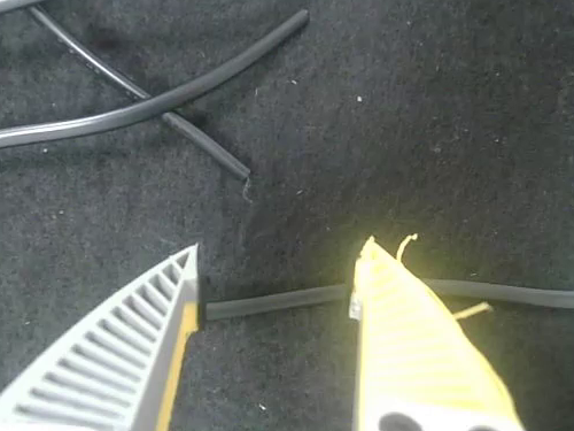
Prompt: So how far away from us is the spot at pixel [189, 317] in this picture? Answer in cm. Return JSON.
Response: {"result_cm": 11.8}

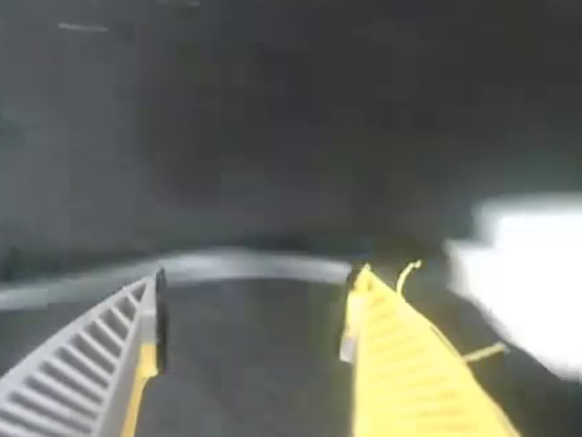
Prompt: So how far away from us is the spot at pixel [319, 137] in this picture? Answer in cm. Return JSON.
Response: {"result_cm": 14.5}

